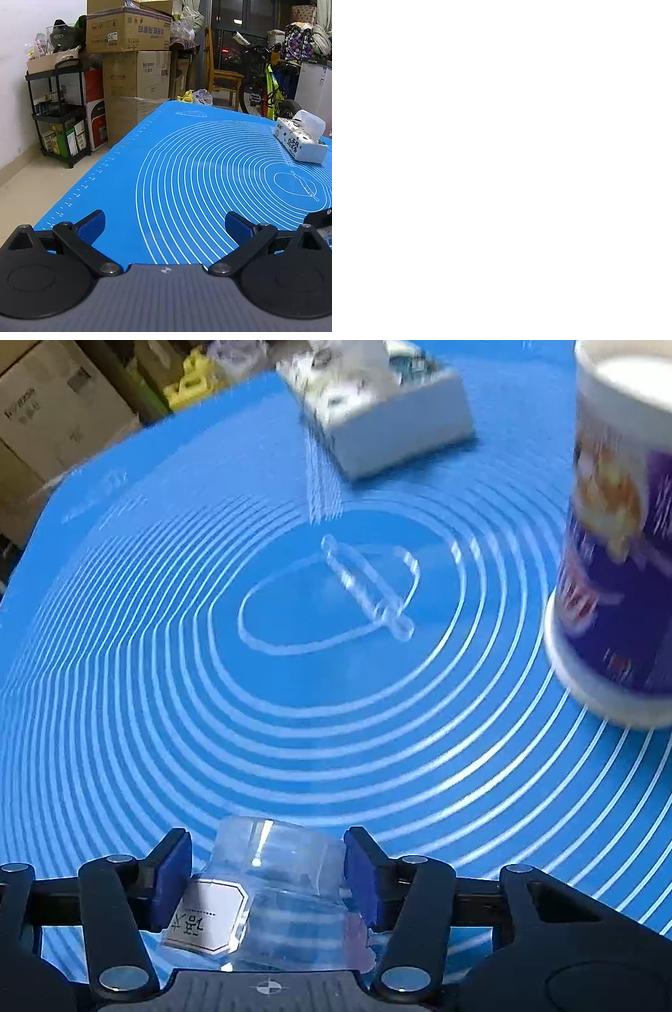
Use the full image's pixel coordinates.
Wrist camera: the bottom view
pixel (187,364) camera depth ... 130.5 centimeters
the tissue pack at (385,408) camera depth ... 23.9 centimeters
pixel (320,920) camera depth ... 11.5 centimeters
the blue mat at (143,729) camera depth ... 23.7 centimeters
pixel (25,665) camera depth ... 31.3 centimeters
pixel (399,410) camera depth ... 24.2 centimeters
